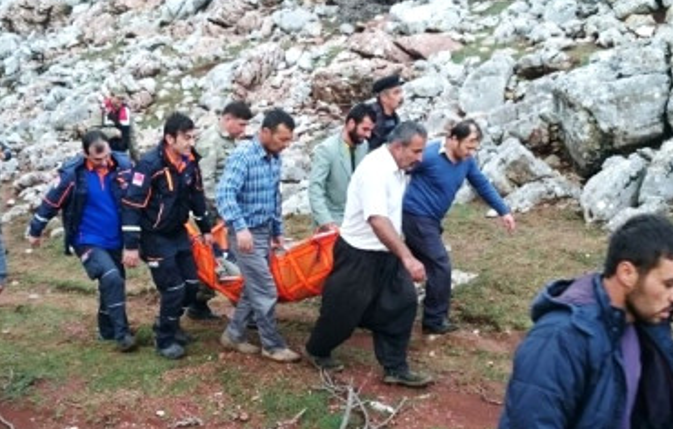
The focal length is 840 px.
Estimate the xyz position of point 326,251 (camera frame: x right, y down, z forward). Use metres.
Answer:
(-0.08, 0.28, 6.26)

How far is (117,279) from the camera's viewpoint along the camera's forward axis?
6714 millimetres

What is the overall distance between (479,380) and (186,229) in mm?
2505

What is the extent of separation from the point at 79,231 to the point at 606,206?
579 cm

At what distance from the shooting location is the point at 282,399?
5.86 m

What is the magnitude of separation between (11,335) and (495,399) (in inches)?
182

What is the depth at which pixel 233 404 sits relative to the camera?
232 inches

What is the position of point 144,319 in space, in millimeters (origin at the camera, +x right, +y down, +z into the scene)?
(-1854, 1010, 7987)

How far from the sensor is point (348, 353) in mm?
6703

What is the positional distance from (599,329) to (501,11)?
16.8 meters

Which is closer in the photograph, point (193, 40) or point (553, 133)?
point (553, 133)

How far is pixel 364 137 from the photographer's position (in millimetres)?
6665

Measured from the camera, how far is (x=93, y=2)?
87.4 feet

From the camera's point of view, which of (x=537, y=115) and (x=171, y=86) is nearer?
(x=537, y=115)

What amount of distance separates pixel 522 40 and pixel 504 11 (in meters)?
1.94

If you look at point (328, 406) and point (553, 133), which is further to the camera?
point (553, 133)

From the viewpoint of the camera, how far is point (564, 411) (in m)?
2.50

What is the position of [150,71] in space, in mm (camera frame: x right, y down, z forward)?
(-4449, -3405, 19965)

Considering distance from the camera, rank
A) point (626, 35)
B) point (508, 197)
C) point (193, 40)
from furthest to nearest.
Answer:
point (193, 40)
point (626, 35)
point (508, 197)

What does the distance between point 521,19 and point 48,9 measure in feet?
54.4

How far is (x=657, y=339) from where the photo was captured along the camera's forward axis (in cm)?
264

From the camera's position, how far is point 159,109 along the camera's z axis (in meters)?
18.3

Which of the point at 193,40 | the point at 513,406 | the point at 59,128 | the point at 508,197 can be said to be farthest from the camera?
the point at 193,40
